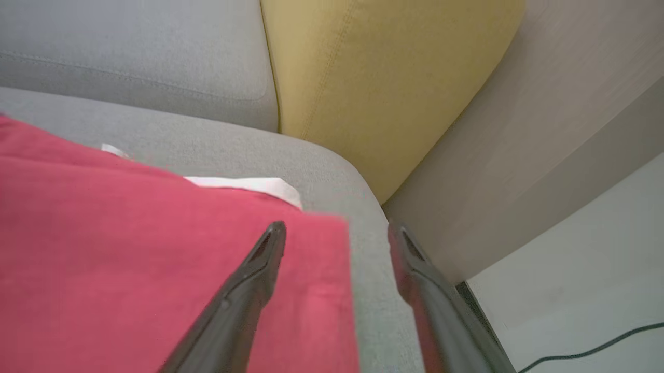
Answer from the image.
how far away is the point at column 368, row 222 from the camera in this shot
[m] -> 0.298
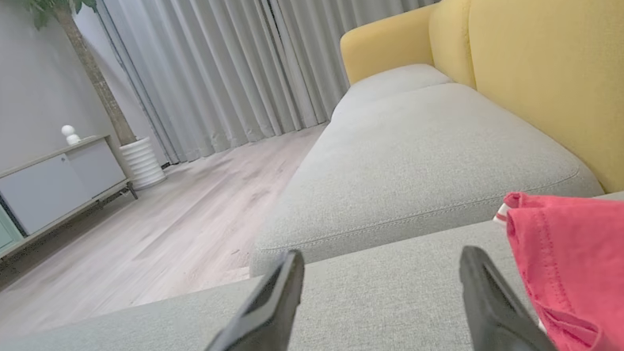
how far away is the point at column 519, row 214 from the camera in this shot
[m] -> 0.199
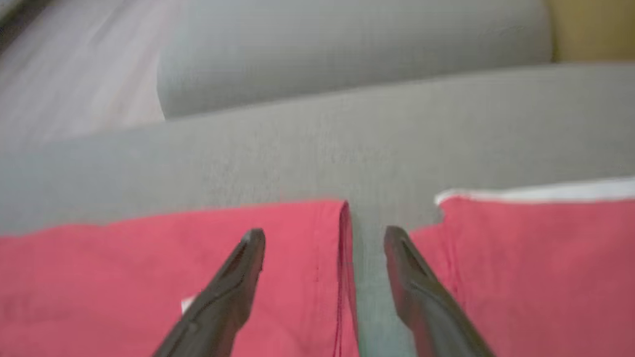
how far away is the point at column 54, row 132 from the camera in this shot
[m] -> 1.111
